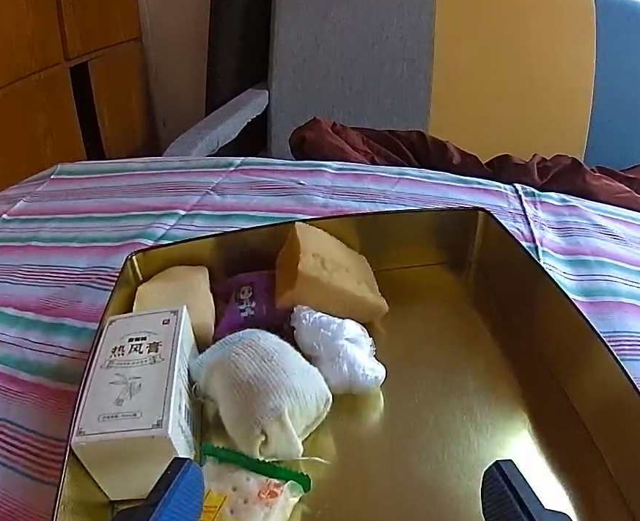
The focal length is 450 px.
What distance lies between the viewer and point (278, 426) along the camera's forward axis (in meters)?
0.195

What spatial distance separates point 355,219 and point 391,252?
1.65 inches

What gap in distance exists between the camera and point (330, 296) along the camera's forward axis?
27.8 centimetres

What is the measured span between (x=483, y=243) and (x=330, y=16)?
32.88 inches

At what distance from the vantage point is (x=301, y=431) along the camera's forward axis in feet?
0.668

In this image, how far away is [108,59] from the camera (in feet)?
3.549

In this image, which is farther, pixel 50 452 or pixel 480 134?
pixel 480 134

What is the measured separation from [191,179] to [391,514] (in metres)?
0.466

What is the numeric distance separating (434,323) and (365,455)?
116 mm

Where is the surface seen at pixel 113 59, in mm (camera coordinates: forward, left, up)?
(1105, 584, 600)

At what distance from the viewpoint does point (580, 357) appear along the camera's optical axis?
22.5 centimetres

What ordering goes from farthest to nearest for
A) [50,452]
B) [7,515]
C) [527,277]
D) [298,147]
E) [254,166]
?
[298,147] > [254,166] > [527,277] > [50,452] > [7,515]

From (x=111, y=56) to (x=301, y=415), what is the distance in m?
1.257

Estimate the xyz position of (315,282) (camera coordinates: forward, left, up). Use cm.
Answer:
(27.3, 0.3, -1.3)

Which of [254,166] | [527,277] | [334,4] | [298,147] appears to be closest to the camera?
[527,277]

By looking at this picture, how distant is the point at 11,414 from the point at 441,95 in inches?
38.39

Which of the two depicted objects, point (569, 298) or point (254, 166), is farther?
point (254, 166)

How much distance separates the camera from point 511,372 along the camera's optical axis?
26.0cm

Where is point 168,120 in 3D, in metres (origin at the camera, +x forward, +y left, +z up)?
(1.397, 0.499, 0.480)

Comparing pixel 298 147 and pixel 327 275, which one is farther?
pixel 298 147

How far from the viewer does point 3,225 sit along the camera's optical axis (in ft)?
1.681

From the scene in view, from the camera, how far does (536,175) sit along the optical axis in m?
0.519

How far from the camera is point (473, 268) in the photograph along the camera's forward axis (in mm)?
347
